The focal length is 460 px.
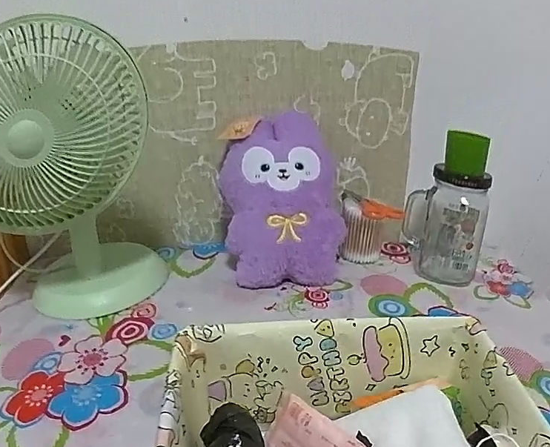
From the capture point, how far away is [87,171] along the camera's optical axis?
0.392m

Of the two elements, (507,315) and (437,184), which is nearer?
(507,315)

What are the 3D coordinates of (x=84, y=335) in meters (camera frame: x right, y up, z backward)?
(-0.198, -0.106, -0.434)

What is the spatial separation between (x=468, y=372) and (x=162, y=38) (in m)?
0.521

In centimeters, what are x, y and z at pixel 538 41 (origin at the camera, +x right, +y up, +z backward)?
(38.0, 30.7, -57.3)

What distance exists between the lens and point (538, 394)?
1.124 feet

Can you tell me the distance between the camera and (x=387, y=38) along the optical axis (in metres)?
0.573

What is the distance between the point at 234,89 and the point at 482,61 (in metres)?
0.346

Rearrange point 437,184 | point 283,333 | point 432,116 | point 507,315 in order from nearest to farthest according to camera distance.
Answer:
point 283,333, point 507,315, point 437,184, point 432,116

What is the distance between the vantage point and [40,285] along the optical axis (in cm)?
50.5

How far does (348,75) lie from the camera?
58.8cm

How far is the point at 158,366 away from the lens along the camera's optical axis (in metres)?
0.386

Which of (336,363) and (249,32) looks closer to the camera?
(336,363)

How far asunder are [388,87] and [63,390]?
0.531 metres

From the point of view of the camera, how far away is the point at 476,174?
49.7 centimetres

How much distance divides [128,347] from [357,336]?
0.808 ft

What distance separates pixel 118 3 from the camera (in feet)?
1.728

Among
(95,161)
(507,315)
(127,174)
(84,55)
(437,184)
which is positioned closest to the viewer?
(84,55)

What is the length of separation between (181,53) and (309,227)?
285mm

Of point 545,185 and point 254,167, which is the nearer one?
point 254,167

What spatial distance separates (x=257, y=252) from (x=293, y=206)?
0.214 ft

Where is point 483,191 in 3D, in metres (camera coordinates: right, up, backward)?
(0.242, 0.049, -0.502)

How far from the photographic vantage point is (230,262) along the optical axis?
0.587 meters
